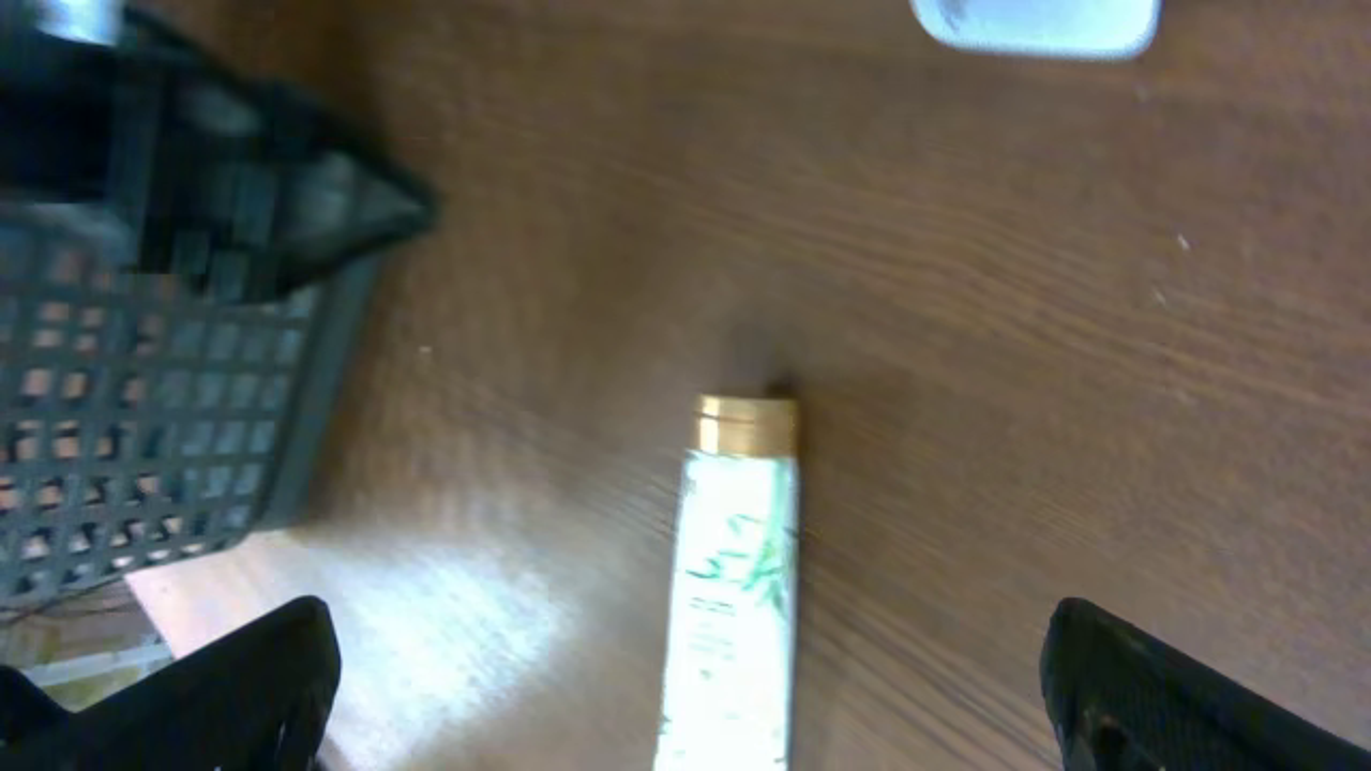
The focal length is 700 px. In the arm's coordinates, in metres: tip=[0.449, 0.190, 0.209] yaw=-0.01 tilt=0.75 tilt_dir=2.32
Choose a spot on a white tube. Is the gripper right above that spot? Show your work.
White tube: pixel (731, 635)
Where the gripper would land: (980, 510)
Offset right in the picture: about -0.093 m
Offset up in the picture: about -0.054 m
Picture right, in the arm's axes = (cos(yaw), sin(yaw)) = (cos(-0.01), sin(-0.01)) = (1.000, -0.010)
Picture up, in the arm's axes = (-sin(yaw), cos(yaw)) = (0.010, 1.000)
Move = offset right * picture right + offset up * picture up = -0.093 * (1.000, -0.010) + (-0.054) * (0.010, 1.000) = (-0.094, -0.053) m
New position = tip + move = (0.449, 0.190) + (-0.094, -0.053) = (0.355, 0.137) m
Length of the move = sqrt((-0.094)^2 + (-0.053)^2) = 0.108 m
Lined up (within 0.02 m)? 0.108 >= 0.02, so no
